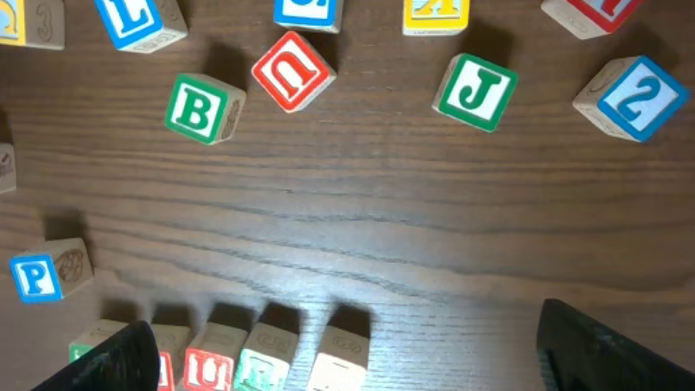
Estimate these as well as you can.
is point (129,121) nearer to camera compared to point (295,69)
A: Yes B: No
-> B
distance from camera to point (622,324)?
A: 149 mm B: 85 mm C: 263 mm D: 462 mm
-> C
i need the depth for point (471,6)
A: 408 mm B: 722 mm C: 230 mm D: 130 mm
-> C
